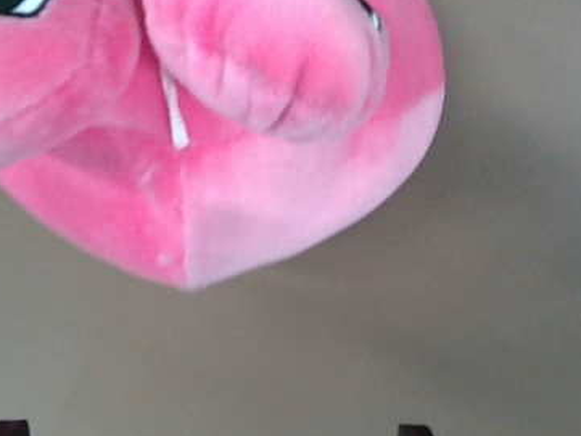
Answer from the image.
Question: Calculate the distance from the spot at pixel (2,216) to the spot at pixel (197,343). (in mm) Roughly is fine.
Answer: 134

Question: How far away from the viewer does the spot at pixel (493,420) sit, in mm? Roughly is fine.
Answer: 373

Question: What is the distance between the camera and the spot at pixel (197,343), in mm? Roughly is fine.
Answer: 368

